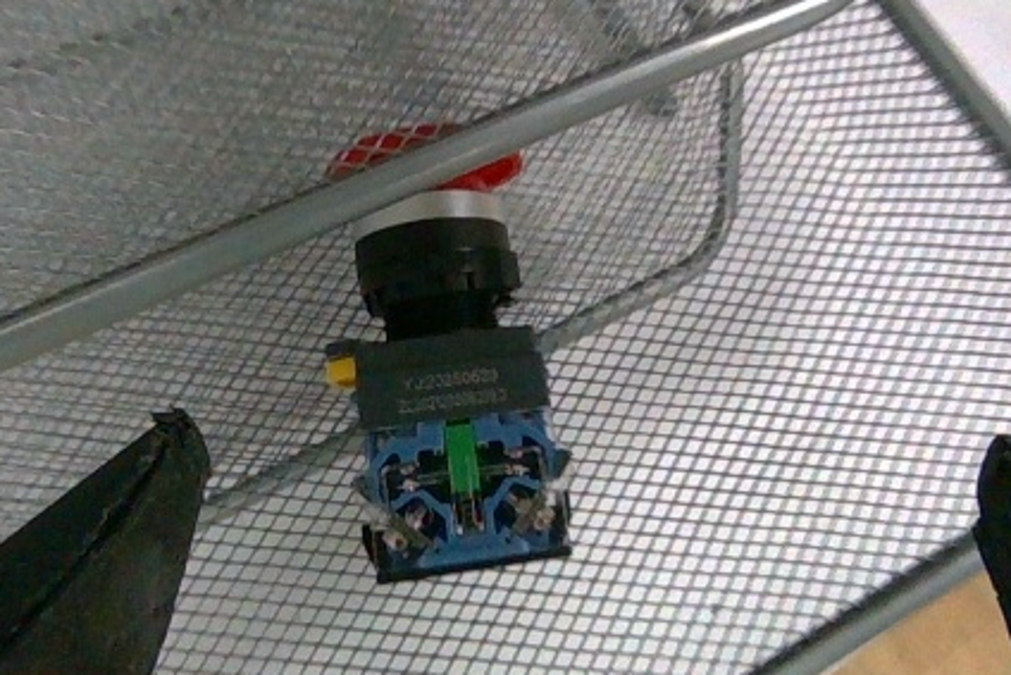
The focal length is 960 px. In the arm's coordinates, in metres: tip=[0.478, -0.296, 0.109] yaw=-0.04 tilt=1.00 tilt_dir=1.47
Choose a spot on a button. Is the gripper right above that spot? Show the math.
Button: at (447, 428)
Spot straight below the gripper: (492, 530)
Offset right in the picture ≈ -0.009 m
Offset up in the picture ≈ 0.017 m
Picture right, in the arm's axes = (cos(yaw), sin(yaw)) = (cos(-0.04), sin(-0.04)) = (0.999, -0.040)
Picture up, in the arm's axes = (-sin(yaw), cos(yaw)) = (0.040, 0.999)
Move = offset right · picture right + offset up · picture up = -0.009 · (0.999, -0.040) + 0.017 · (0.040, 0.999) = (-0.008, 0.017) m
Target = tip + move = (0.478, -0.296) + (-0.008, 0.017) = (0.470, -0.279) m
Distance to move = √((-0.008)² + 0.017²) = 0.019 m
Lined up (within 0.02 m)? 0.019 < 0.02, so yes
